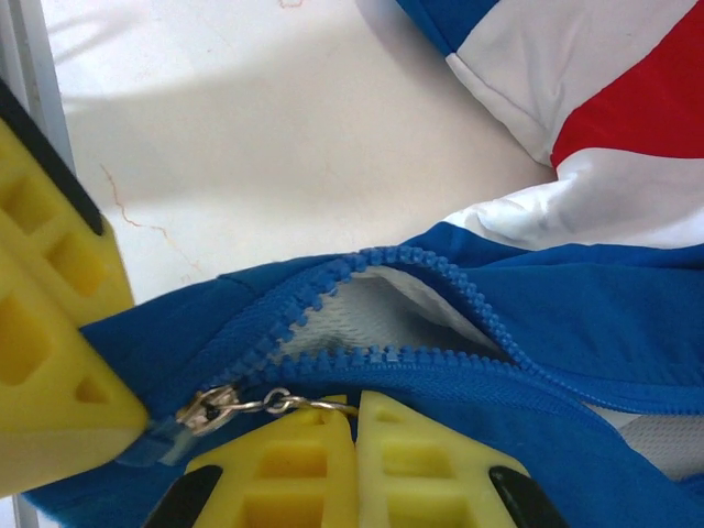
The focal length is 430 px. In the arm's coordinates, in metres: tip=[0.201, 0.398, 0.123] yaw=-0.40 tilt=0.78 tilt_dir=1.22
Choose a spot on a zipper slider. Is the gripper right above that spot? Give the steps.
Zipper slider: at (206, 408)
Spot straight below the gripper: (366, 409)
Error right in the image ≈ -0.028 m
Error up in the image ≈ 0.001 m
Image right, in the arm's axes = (cos(yaw), sin(yaw)) = (cos(-0.40), sin(-0.40)) = (0.921, -0.389)
Image up, in the arm's axes = (-sin(yaw), cos(yaw)) = (0.389, 0.921)
Move = error right · image right + error up · image up = -0.028 · (0.921, -0.389) + 0.001 · (0.389, 0.921) = (-0.025, 0.012) m
New position = tip + move = (0.201, 0.398) + (-0.025, 0.012) = (0.176, 0.410) m
Distance to move = √((-0.025)² + 0.012²) = 0.028 m
Lined up (within 0.02 m)? 0.028 ≥ 0.02, so no
